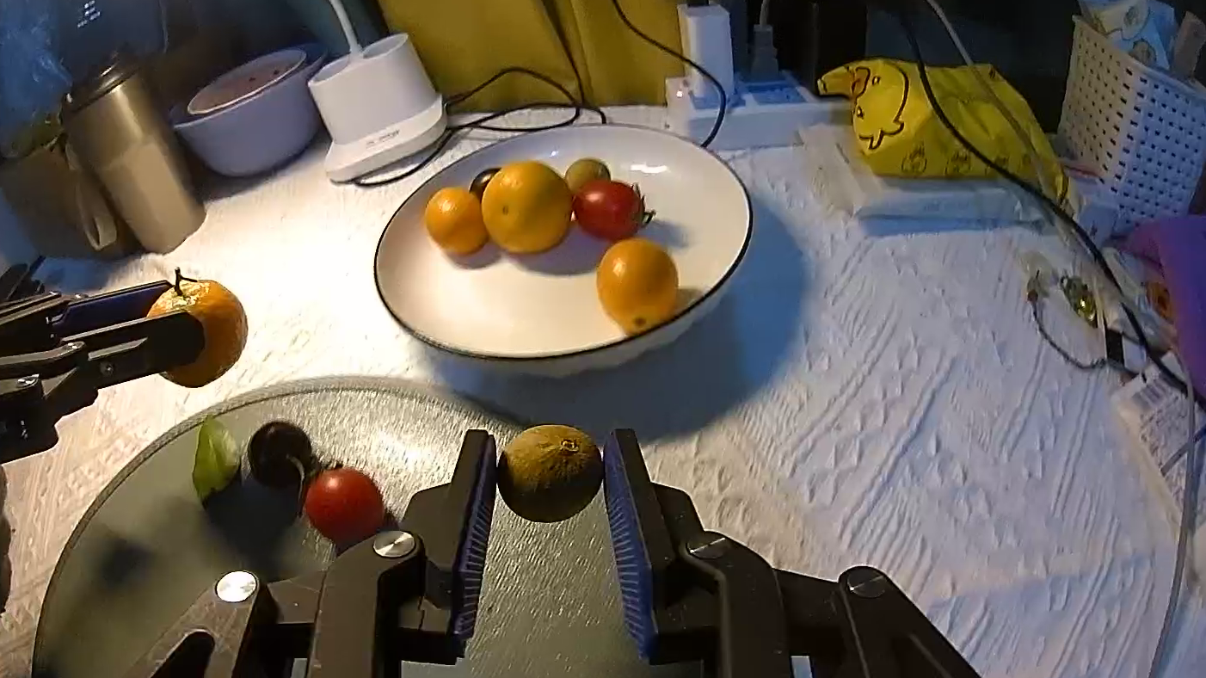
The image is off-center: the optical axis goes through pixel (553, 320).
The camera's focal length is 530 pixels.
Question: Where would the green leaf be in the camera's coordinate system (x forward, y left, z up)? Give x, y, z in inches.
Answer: (7.9, 6.0, -2.7)

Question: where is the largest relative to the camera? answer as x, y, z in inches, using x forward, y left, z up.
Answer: (9.2, 0.4, 1.7)

